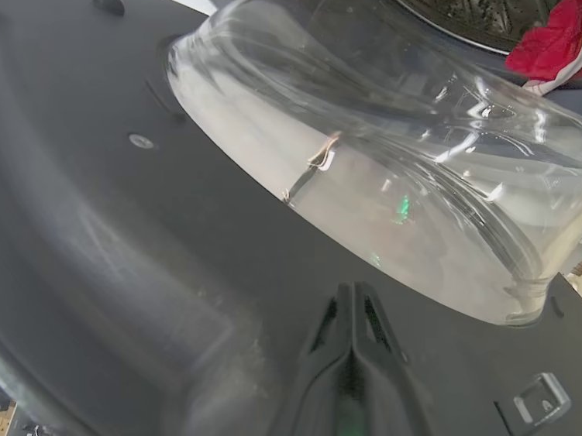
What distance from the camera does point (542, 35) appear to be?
326 mm

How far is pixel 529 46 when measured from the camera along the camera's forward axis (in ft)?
1.105

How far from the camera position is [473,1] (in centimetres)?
40.3

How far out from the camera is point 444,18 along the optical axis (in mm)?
388
